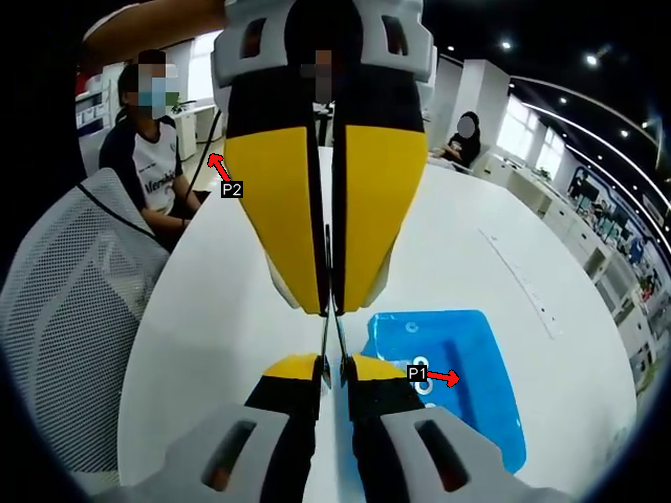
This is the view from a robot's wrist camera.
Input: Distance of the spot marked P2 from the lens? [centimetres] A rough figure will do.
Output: about 263 cm
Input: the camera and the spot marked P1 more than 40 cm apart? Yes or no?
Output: no
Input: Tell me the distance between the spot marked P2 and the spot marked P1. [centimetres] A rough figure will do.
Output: about 351 cm
